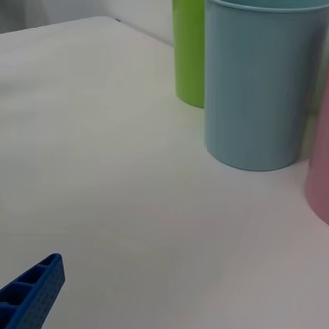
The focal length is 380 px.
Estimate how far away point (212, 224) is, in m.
0.450
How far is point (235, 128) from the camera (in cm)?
50.8
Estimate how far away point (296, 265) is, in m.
0.403
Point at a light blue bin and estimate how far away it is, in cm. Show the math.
Location: (263, 79)
Endpoints: (205, 76), (317, 76)
Apparent size = 317 - 205 = 112 px
Real size ~ 14.6 cm
Depth = focal length * real size / apparent size = 380 * 14.6 / 112 = 49.5 cm
